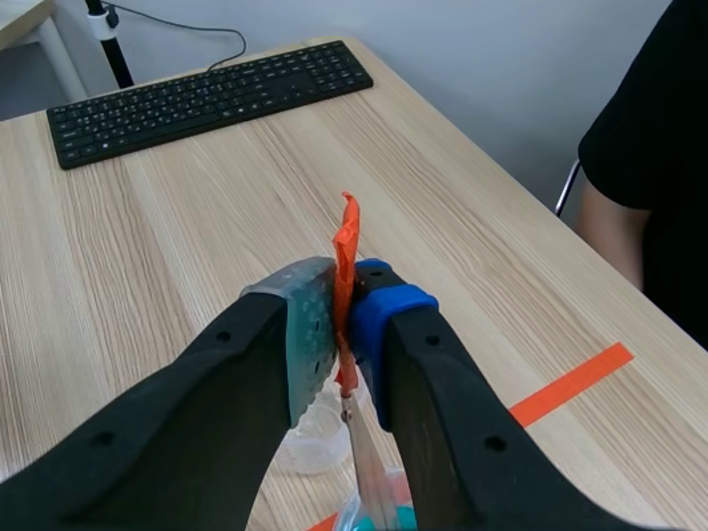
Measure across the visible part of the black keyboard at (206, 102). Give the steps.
Physical size ≈ 42.2 cm
Edge pixels: (53, 140), (360, 64)
Size in pixels = √((360 − 53)² + (140 − 64)²) = 316 px
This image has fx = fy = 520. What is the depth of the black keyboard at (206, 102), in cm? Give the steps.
Depth = focal length × physical size / size in pixels = 520 × 42.2 / 316 = 69.4 cm
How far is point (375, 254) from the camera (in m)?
0.559
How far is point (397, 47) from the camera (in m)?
0.857
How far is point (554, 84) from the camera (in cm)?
85.6
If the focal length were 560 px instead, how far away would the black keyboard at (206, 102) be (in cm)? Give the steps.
Depth = focal length × physical size / size in pixels = 560 × 42.2 / 316 = 74.8 cm
